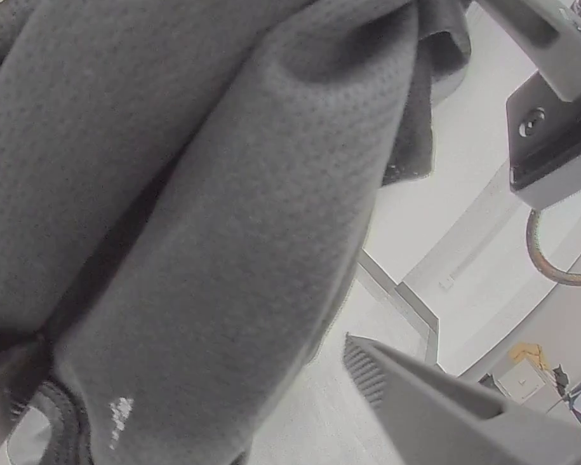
1. Depth-wise, the spot at [326, 376] or the spot at [329, 455]: which comes first?
A) the spot at [326, 376]
B) the spot at [329, 455]
B) the spot at [329, 455]
2. Is the spot at [444, 148] nearer the camera than the spot at [270, 432], or is it the reverse?
A) the spot at [444, 148]
B) the spot at [270, 432]
B) the spot at [270, 432]
3. distance from camera to the spot at [433, 201]?
A) 1.50 m
B) 2.21 m
C) 3.26 m
D) 4.81 m
B) 2.21 m
4. Q: distance between the spot at [460, 194] and the spot at [329, 455]?
A) 2.86 m
B) 1.87 m
B) 1.87 m
5. depth from camera for the spot at [446, 288]
A) 4.65 m
B) 2.48 m
B) 2.48 m
6. Measure how far the spot at [446, 288] and the spot at [270, 432] are from each other.
A) 1.28 m
B) 2.11 m
B) 2.11 m
